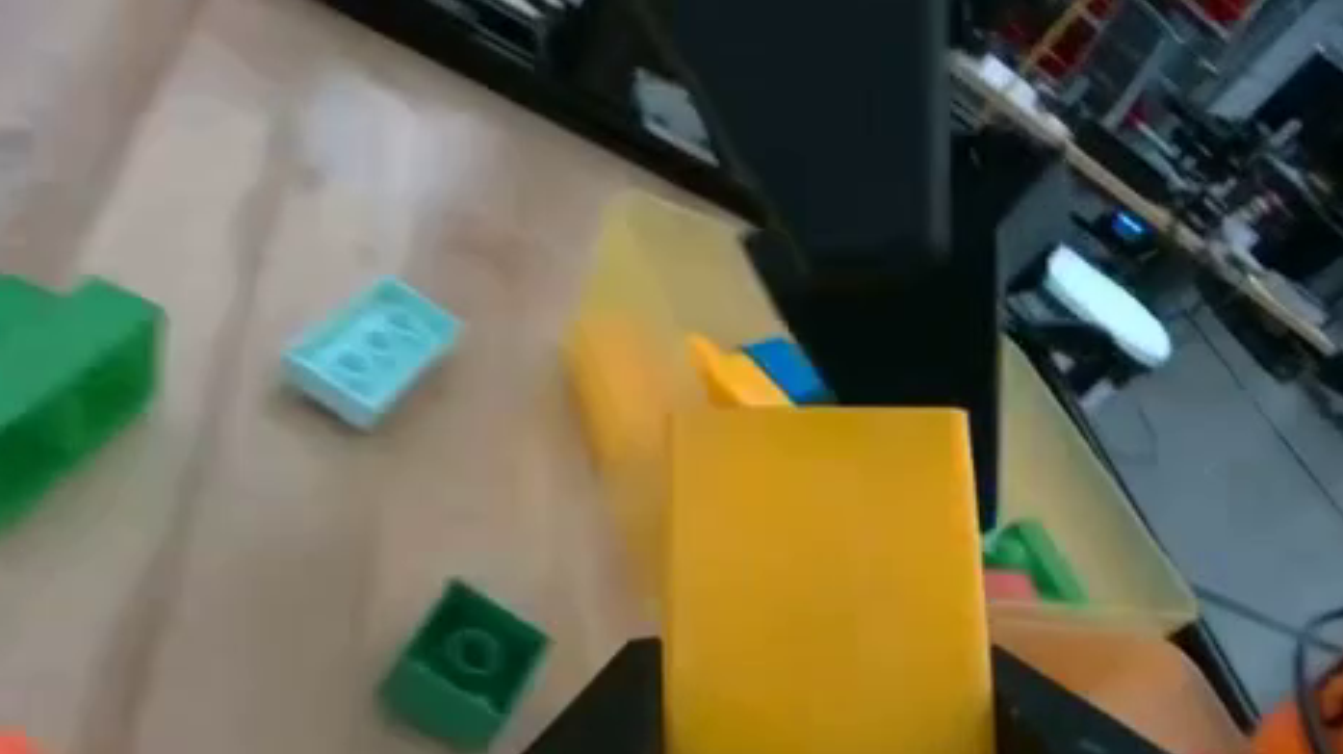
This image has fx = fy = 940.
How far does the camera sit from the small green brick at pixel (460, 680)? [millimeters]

233 millimeters

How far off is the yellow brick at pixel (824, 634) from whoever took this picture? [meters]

0.088 meters

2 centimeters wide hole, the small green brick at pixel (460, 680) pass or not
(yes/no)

no

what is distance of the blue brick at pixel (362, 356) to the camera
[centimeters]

29.1 centimeters

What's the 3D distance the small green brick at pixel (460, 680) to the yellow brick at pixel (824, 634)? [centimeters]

16.6 centimeters

